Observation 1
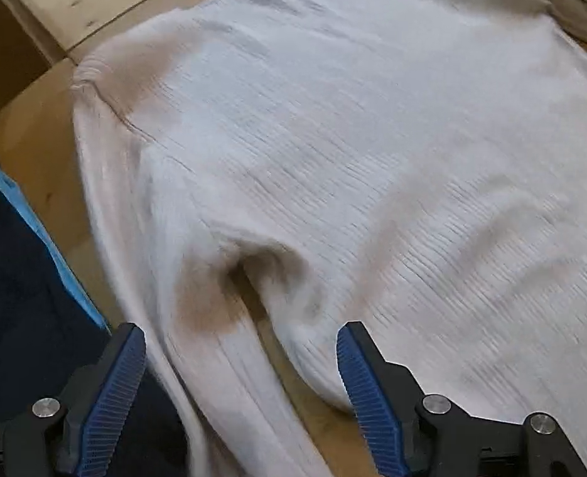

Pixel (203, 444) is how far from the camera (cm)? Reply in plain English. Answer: Roughly 15.3 cm from the viewpoint.
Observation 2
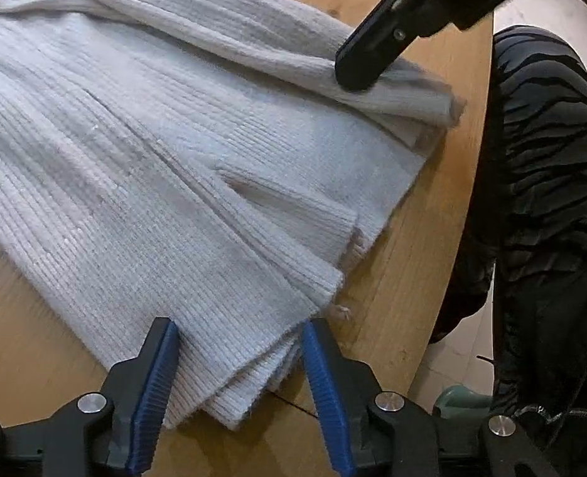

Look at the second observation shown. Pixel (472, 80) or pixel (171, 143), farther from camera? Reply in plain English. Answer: That would be pixel (472, 80).
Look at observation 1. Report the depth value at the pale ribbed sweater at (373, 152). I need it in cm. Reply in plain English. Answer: Somewhere near 20.8 cm.
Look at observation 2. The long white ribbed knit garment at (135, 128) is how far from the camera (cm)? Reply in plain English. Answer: Roughly 14.3 cm from the viewpoint.
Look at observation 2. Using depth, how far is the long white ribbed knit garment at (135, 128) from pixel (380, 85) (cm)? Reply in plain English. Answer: About 11.0 cm, straight-line.
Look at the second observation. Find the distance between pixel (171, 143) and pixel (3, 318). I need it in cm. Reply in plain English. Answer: They're about 9.8 cm apart.
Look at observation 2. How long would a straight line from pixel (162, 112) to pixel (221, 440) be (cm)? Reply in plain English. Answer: I'd say 13.5 cm.
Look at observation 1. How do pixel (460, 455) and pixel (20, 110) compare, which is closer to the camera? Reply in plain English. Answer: Pixel (460, 455) is closest.
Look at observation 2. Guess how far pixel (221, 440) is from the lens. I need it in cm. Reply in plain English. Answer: 11.9 cm.
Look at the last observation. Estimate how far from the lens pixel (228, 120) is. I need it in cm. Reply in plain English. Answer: Approximately 16.2 cm.
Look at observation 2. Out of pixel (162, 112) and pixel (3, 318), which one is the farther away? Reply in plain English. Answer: I think pixel (162, 112).
